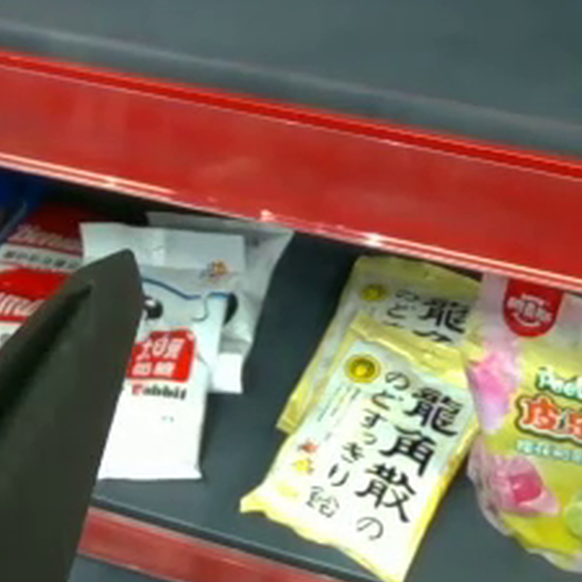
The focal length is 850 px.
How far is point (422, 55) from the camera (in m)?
0.284
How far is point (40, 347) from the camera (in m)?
0.098
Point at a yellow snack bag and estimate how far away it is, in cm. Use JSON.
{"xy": [363, 469], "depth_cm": 65.4}
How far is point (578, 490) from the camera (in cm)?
56.8
